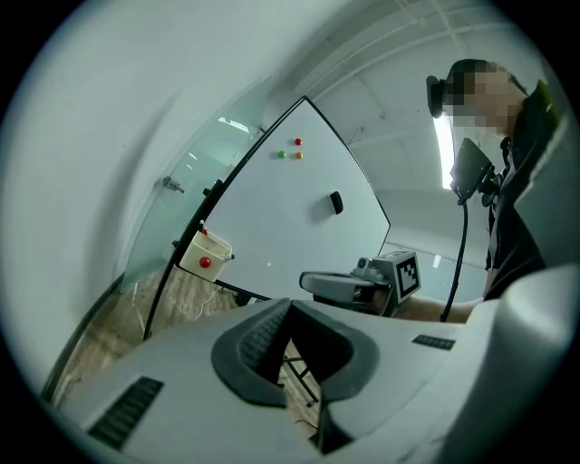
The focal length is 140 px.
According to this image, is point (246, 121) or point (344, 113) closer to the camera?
point (246, 121)

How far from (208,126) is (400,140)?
298.4 centimetres

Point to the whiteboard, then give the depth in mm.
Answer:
(291, 218), 566 mm

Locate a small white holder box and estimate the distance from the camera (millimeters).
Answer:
(205, 255), 335 millimeters

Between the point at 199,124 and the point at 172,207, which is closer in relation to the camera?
the point at 199,124

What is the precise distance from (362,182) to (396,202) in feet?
10.43

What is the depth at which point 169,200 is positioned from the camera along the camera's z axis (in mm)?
903

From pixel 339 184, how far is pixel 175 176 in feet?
3.82

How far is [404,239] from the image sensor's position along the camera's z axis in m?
2.59

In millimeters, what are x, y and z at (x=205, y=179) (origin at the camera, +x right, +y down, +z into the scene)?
(-874, -529, 1241)

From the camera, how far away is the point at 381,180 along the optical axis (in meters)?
3.01

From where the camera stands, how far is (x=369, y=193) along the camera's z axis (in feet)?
2.67

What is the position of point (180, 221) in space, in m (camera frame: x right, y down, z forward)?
(-1.111, -0.095, 1.182)

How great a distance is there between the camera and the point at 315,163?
0.58 m

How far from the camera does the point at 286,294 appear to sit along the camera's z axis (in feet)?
2.03

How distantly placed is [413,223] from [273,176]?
359.1 centimetres

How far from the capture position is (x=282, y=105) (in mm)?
1803

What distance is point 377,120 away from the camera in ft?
5.83

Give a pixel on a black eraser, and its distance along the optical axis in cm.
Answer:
(336, 201), 63.0 cm

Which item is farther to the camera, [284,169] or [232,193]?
[284,169]
